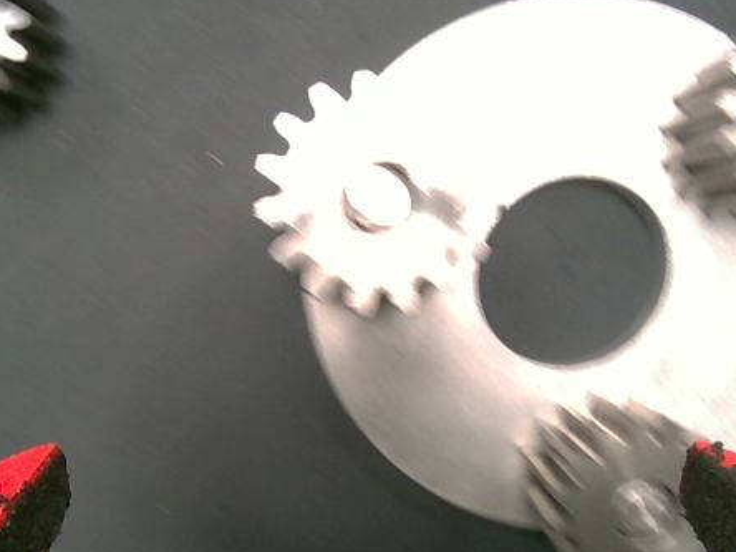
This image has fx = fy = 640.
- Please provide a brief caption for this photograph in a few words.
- Metal gears on a round plate
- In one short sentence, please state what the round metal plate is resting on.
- The round metal plate is resting on a dark grey surface.
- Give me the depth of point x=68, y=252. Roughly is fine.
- Around 170mm.
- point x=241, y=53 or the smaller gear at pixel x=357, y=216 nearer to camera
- The smaller gear at pixel x=357, y=216.
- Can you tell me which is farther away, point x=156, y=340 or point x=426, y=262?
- Point x=156, y=340.
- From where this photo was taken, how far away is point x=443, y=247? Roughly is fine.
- Around 138mm.
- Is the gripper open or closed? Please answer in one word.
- Open
